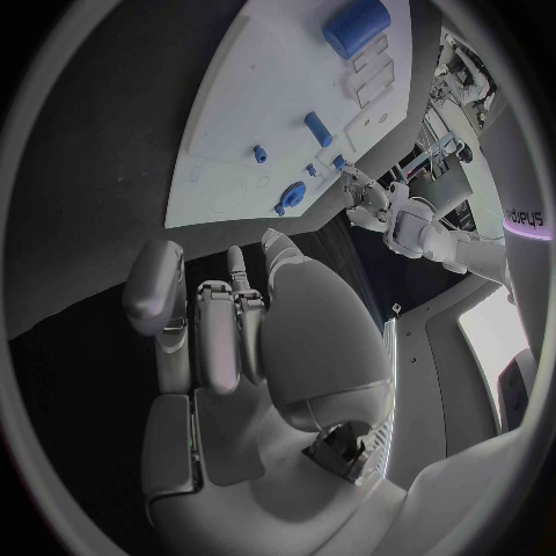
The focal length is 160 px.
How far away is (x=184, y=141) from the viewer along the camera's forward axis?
0.356ft

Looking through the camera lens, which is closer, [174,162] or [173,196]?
[174,162]

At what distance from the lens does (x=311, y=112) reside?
14.1 cm

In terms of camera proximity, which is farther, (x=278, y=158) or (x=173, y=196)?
(x=278, y=158)

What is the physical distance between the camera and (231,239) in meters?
0.352

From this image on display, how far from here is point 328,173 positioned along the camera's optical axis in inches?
12.46

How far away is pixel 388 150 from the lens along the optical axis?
0.368m

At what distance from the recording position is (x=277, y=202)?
1.048 ft

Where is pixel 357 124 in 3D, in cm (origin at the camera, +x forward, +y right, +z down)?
(19.5, 14.2, -20.9)

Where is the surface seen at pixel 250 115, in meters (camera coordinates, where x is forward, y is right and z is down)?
(0.113, -0.021, -0.119)

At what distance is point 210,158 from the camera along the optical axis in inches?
5.10

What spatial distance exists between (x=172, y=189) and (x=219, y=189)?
6.5 centimetres

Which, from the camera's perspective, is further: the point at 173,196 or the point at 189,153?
the point at 173,196

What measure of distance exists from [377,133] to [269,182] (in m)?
0.268

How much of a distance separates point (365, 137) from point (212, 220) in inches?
13.04

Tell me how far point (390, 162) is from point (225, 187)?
0.693 metres

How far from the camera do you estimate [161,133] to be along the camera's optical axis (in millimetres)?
94

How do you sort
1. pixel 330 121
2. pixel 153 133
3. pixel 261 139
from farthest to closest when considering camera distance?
pixel 330 121
pixel 261 139
pixel 153 133

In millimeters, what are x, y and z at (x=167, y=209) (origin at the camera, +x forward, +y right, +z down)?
(162, -134, -69)

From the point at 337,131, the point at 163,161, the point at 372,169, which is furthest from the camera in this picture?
the point at 372,169

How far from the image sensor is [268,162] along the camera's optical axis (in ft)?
0.610

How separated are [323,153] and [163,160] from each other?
24.8 centimetres

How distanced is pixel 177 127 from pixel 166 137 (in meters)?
0.013
